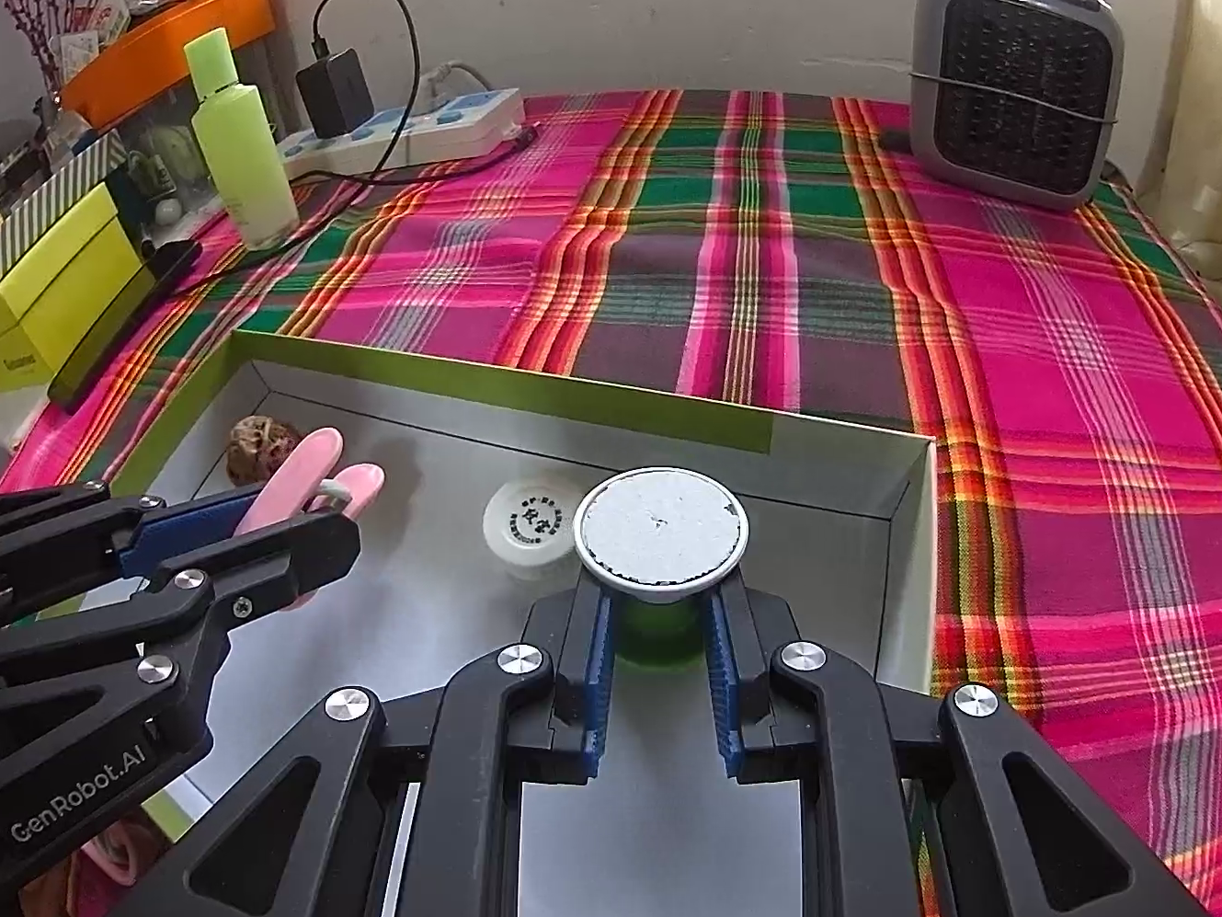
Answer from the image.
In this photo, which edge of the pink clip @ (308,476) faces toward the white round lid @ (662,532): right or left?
Right.
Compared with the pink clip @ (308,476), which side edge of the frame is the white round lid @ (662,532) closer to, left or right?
Right.
